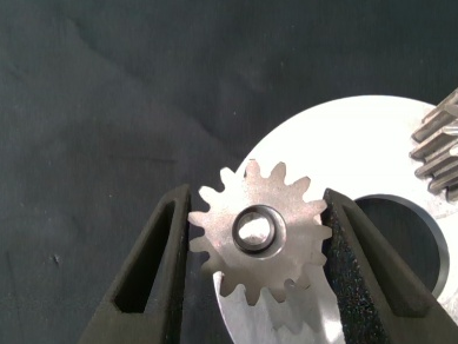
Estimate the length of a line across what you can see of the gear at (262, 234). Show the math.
Real size: about 3.7 cm
Opposite edges: (224, 168), (290, 283)
Size in pixels = sqrt((290 - 224)^2 + (283 - 168)^2) = 133 px
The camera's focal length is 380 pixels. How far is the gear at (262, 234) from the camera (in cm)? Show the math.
Depth = focal length * real size / size in pixels = 380 * 3.7 / 133 = 10.6 cm
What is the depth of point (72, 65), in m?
0.181
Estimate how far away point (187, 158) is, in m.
0.172
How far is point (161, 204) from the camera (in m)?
0.109
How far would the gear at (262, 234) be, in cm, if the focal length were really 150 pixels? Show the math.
Depth = focal length * real size / size in pixels = 150 * 3.7 / 133 = 4.2 cm
